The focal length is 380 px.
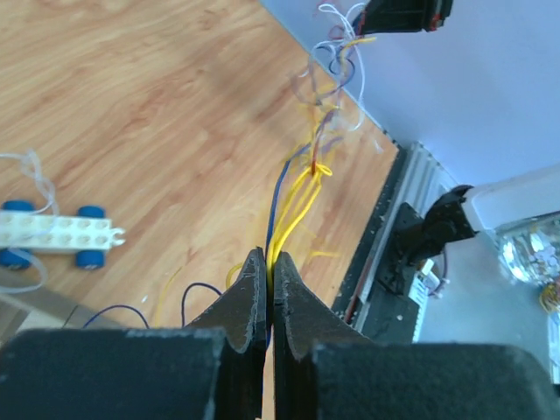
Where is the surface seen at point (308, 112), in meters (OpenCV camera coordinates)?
(0.052, -0.177, 0.689)

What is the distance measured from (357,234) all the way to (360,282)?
0.271ft

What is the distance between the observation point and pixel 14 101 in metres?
0.401

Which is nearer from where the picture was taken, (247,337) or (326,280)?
(247,337)

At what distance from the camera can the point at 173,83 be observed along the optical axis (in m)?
0.537

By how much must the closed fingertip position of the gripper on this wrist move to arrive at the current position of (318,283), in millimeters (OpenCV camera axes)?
(60, 87, 397)

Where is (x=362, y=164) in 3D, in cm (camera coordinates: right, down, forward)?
(15.7, -8.7, 72.3)

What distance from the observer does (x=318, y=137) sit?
67.0 cm

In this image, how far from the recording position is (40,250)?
13.61 inches

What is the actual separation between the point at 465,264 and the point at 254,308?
0.801 m

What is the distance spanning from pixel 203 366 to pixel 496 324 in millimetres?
879

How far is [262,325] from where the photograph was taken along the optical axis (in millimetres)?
82

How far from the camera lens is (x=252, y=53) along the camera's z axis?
663 millimetres

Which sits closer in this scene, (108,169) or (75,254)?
(75,254)

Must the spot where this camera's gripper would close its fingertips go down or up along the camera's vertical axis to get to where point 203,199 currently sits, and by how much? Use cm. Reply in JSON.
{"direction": "up", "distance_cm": 3.3}

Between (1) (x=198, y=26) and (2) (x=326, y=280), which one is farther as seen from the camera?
(1) (x=198, y=26)

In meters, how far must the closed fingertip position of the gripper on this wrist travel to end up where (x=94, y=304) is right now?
0.295

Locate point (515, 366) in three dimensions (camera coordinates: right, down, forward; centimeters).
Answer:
(2.0, 1.4, 3.3)

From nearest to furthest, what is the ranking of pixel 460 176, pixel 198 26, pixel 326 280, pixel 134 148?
1. pixel 134 148
2. pixel 326 280
3. pixel 198 26
4. pixel 460 176

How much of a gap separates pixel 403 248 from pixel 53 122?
0.548 m

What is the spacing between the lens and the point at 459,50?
0.725 metres

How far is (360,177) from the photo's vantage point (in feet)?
2.300

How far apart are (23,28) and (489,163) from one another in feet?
2.866

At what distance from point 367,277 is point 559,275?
54.0 centimetres

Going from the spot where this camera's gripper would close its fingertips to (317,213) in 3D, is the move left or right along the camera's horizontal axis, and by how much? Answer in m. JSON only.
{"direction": "right", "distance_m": 0.062}

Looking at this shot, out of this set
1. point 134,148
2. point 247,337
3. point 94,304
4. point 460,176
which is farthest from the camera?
point 460,176

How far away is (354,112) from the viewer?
0.777m
